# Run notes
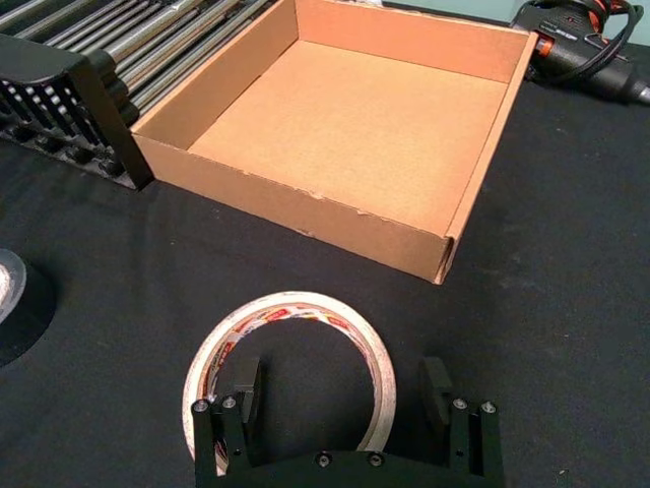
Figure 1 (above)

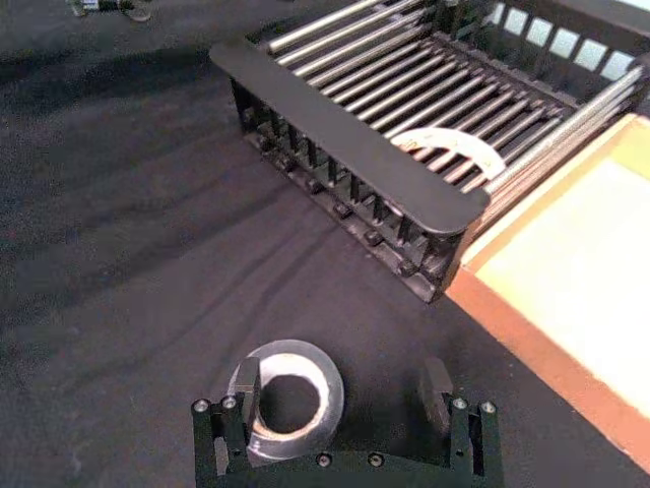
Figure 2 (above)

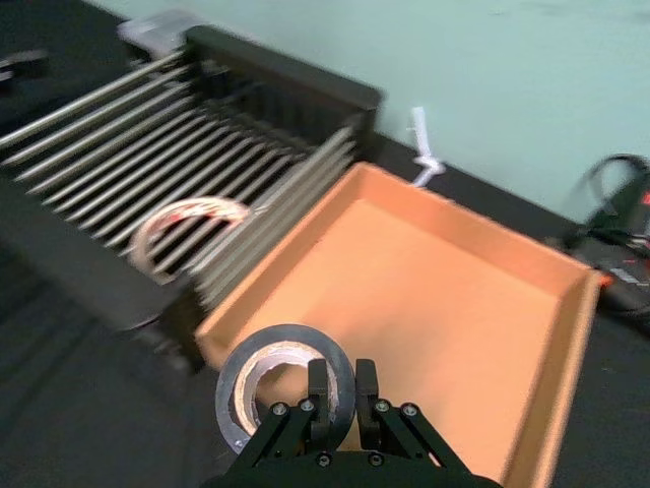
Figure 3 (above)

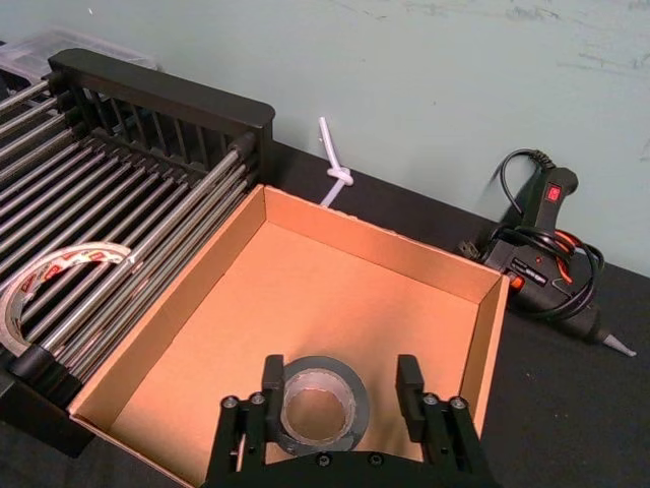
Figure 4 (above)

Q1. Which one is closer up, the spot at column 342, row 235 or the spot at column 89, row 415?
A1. spot at column 89, row 415

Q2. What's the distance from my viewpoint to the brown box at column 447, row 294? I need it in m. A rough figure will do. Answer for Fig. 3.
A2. 0.31

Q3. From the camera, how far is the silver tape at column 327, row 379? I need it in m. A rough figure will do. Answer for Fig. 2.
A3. 0.20

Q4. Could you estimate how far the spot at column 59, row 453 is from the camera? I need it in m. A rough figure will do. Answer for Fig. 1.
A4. 0.17

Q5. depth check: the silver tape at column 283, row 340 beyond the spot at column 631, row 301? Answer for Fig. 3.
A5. No

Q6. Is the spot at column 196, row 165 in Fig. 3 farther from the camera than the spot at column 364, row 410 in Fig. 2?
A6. Yes

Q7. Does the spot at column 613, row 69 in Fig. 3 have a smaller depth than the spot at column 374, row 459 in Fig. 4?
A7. No

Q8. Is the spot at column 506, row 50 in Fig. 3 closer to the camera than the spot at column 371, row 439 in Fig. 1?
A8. No

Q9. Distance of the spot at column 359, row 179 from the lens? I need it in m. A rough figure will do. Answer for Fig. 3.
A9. 0.35

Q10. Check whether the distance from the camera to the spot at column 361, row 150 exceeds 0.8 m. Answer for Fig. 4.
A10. No

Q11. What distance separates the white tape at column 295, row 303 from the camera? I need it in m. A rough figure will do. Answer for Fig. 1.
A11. 0.20

